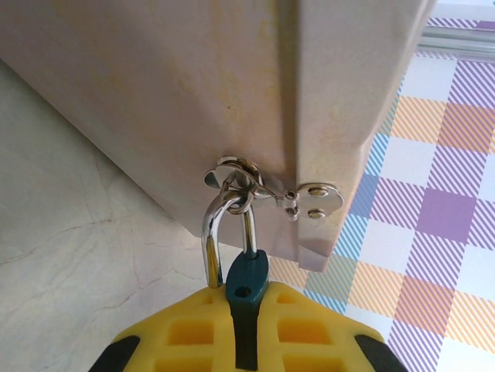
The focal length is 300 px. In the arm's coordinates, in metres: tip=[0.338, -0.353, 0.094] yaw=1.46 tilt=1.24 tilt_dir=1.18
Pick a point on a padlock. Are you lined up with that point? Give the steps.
Padlock: at (251, 318)
Spot straight below the gripper: (58, 240)
Offset right in the image ≈ -0.010 m (measured in the arm's xy plane; from this camera angle, the point appears right of the landing spot)
Offset up in the image ≈ 0.013 m (measured in the arm's xy plane; from this camera angle, the point appears below the landing spot)
Image right, in the arm's axes = (cos(yaw), sin(yaw)) = (cos(1.46), sin(1.46)) = (0.111, 0.994)
Image up, in the arm's axes = (-sin(yaw), cos(yaw)) = (-0.994, 0.111)
Move = offset right · image right + offset up · image up = -0.010 · (0.111, 0.994) + 0.013 · (-0.994, 0.111) = (-0.014, -0.008) m
Goal = tip + move = (0.338, -0.353) + (-0.014, -0.008) = (0.324, -0.361) m
Length of the move = √((-0.014)² + (-0.008)²) = 0.016 m
Lined up (within 0.02 m)? 0.016 < 0.02, so yes
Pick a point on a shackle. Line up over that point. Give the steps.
Shackle: at (227, 198)
Spot straight below the gripper: (58, 240)
Offset right in the image ≈ 0.014 m
Offset up in the image ≈ 0.028 m
Image right, in the arm's axes = (cos(yaw), sin(yaw)) = (cos(1.46), sin(1.46)) = (0.111, 0.994)
Image up, in the arm's axes = (-sin(yaw), cos(yaw)) = (-0.994, 0.111)
Move = offset right · image right + offset up · image up = 0.014 · (0.111, 0.994) + 0.028 · (-0.994, 0.111) = (-0.026, 0.017) m
Goal = tip + move = (0.338, -0.353) + (-0.026, 0.017) = (0.312, -0.336) m
Length of the move = √((-0.026)² + 0.017²) = 0.031 m
Already lined up (within 0.02 m)? 0.031 ≥ 0.02, so no
